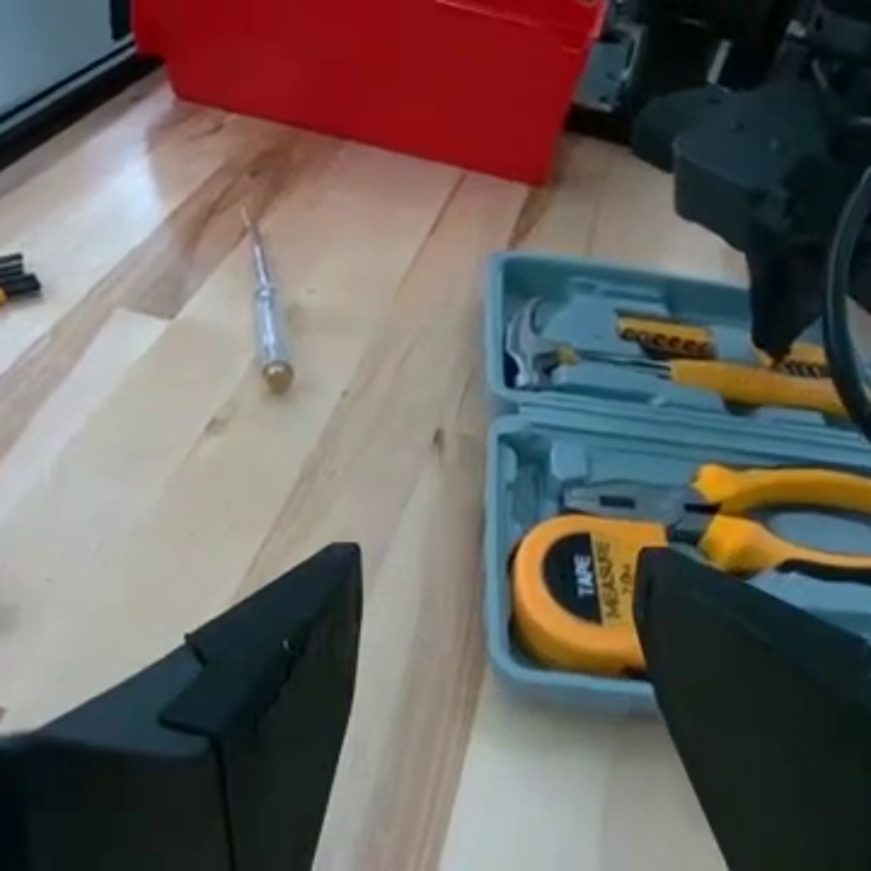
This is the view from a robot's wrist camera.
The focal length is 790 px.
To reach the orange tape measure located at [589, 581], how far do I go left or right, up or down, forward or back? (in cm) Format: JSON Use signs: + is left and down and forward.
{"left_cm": -4.1, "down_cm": 8.5, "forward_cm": 14.6}
